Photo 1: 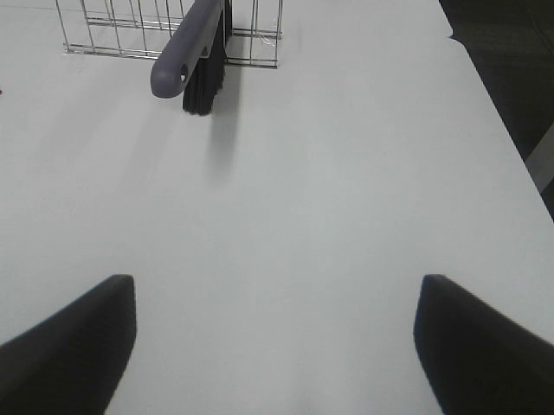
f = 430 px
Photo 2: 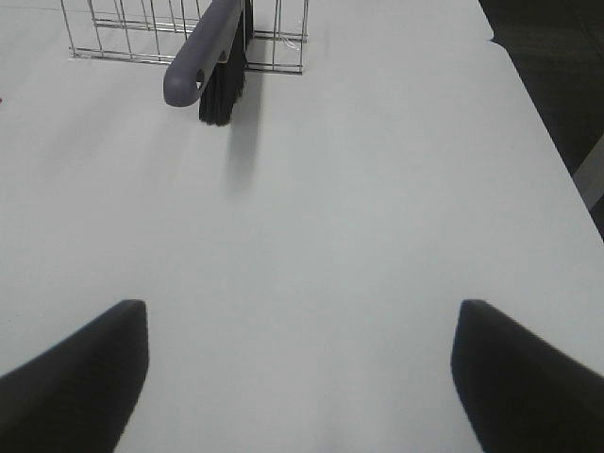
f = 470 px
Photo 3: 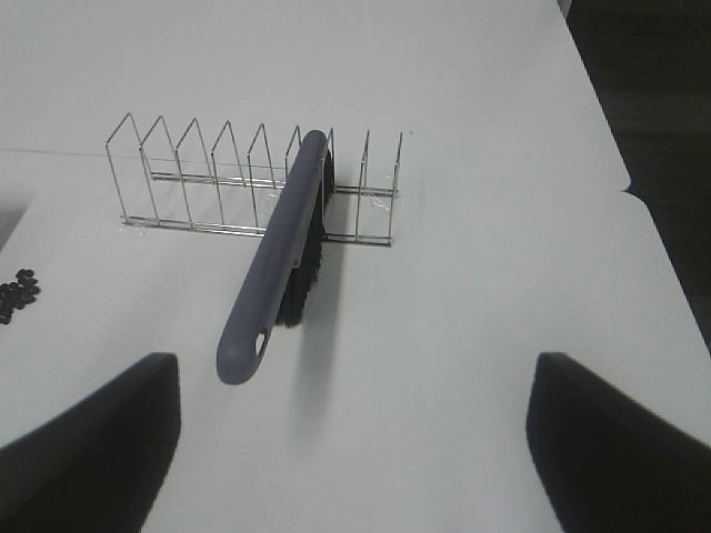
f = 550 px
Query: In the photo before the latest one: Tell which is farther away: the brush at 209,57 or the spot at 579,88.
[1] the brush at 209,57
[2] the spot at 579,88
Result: 2
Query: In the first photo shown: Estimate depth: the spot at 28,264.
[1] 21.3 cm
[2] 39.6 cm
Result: 2
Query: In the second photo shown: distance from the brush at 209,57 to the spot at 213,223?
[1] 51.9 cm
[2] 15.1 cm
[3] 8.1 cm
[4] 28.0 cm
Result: 2
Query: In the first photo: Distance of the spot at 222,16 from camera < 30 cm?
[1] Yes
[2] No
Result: 2
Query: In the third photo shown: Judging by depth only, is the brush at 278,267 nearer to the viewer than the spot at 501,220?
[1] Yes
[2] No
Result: 1
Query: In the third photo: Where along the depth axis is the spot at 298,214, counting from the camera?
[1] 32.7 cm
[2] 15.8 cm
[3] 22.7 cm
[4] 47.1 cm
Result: 4
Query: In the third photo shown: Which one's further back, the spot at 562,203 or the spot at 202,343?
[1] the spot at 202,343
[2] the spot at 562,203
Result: 2
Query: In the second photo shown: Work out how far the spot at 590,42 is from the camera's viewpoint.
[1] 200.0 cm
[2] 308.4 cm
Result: 1
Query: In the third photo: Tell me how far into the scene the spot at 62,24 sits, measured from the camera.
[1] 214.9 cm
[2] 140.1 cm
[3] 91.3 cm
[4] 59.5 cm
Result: 3
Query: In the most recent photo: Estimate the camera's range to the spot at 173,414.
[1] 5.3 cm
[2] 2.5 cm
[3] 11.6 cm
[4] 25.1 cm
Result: 3
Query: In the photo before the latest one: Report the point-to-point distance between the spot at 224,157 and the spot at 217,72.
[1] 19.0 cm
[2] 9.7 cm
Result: 2
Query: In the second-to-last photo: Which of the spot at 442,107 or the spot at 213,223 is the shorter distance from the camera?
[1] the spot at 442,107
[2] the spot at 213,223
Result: 2
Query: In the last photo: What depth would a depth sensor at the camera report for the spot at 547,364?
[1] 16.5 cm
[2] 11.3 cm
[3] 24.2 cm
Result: 2
